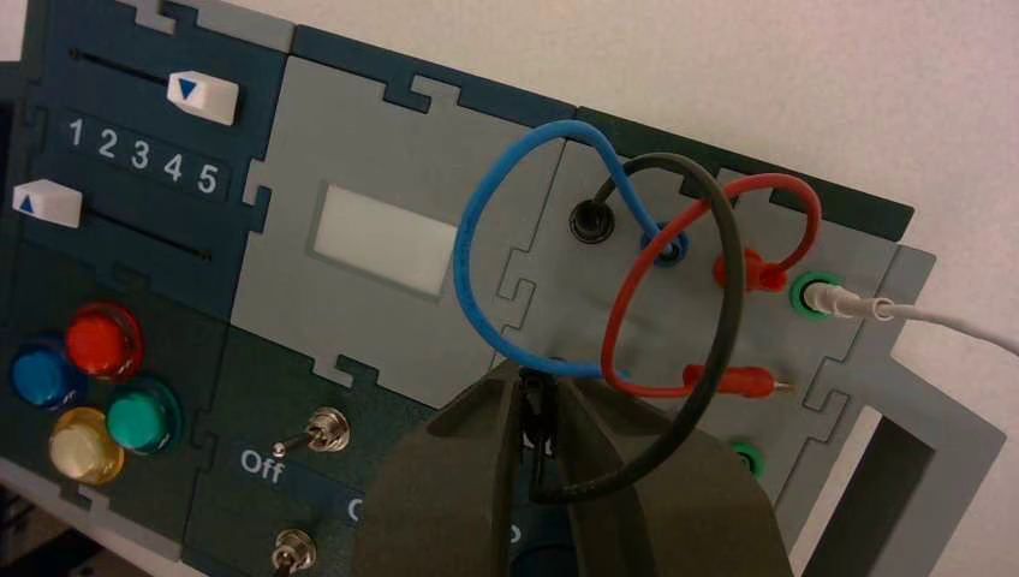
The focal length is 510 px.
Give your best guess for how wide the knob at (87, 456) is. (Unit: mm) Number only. 24
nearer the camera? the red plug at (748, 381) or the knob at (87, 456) red plug
